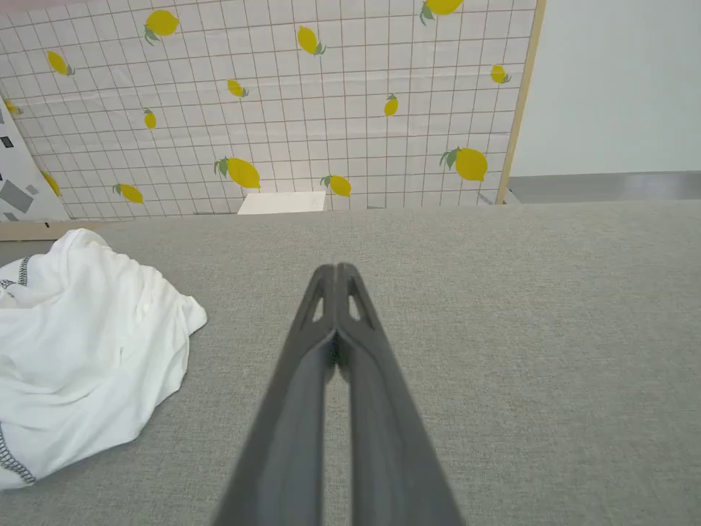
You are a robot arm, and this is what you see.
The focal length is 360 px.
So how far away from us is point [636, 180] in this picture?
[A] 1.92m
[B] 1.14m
[B]
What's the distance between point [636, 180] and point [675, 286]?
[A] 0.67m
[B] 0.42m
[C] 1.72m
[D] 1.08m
[D]
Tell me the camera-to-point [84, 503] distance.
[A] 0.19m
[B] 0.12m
[A]
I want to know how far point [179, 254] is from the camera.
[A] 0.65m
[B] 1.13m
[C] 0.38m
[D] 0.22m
[C]
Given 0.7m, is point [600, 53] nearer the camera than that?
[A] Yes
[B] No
[B]
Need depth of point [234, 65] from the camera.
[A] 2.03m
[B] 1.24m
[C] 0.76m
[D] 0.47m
[C]
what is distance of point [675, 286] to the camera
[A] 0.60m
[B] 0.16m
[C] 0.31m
[C]
